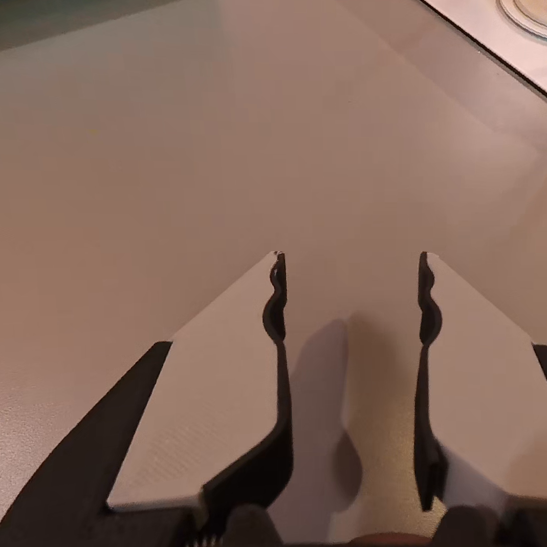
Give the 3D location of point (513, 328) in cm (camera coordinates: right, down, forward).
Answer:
(5.8, 1.3, 8.8)

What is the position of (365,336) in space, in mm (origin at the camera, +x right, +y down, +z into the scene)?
(46, 31, 192)

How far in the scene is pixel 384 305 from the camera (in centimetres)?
19.9

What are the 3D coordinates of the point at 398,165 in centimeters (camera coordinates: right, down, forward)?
(7.9, -6.5, 24.4)

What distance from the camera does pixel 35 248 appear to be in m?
0.221

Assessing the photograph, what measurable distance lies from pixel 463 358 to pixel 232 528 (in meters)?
0.054

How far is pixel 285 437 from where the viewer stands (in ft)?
0.244

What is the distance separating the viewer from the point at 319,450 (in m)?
0.168

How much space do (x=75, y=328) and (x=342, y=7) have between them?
0.293 metres

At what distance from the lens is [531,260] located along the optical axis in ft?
0.685

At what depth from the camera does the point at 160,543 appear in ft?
0.192

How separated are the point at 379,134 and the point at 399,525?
0.216m

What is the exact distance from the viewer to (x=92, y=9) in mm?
312

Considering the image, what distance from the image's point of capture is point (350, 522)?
0.504 ft

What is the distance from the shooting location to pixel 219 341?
0.096 m
